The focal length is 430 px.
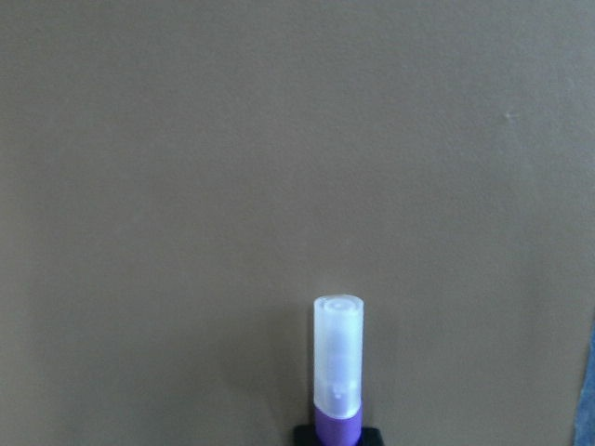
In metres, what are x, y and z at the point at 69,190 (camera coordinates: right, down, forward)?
(-0.069, -0.010, 0.129)

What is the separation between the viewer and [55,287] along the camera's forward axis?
13.5 centimetres

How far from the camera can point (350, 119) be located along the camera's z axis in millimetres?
131

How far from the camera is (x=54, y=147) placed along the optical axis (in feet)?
0.41

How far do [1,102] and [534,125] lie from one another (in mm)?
160

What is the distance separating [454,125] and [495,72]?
2.0 centimetres

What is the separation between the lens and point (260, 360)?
14.5cm

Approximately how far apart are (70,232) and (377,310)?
10.1cm

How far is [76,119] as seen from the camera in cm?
12.5

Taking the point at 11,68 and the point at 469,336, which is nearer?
the point at 11,68

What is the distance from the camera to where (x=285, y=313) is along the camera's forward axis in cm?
14.3

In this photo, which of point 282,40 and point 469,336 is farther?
point 469,336

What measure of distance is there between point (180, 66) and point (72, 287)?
77mm

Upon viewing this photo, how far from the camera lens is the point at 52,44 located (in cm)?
12.1

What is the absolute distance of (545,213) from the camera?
0.465 feet

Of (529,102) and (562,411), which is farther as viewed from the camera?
(562,411)

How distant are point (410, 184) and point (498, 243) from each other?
0.122 feet

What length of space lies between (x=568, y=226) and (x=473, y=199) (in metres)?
0.04

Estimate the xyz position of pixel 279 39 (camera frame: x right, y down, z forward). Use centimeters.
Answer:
(-0.6, -5.3, 12.5)

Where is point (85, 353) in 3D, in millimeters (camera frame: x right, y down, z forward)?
(-70, 43, 140)

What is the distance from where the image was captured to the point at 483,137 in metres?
0.14
